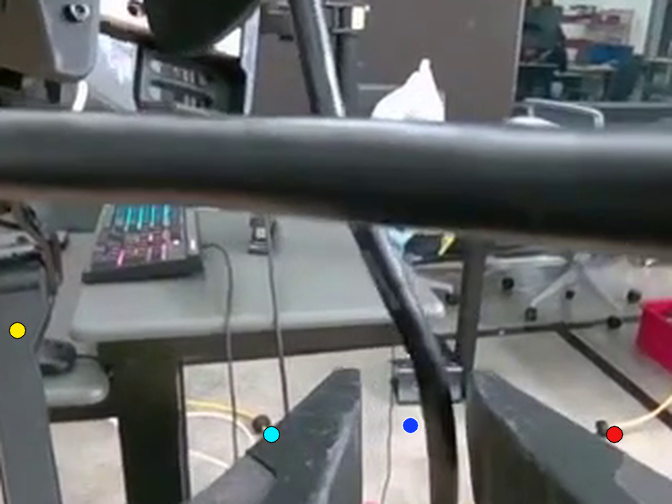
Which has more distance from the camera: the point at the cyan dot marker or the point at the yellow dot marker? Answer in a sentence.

The point at the yellow dot marker lies farther out.

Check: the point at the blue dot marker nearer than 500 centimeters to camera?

Yep.

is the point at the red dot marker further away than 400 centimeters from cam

Nope.

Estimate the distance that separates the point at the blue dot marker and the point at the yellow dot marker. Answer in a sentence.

I'd say 195.1 centimeters.

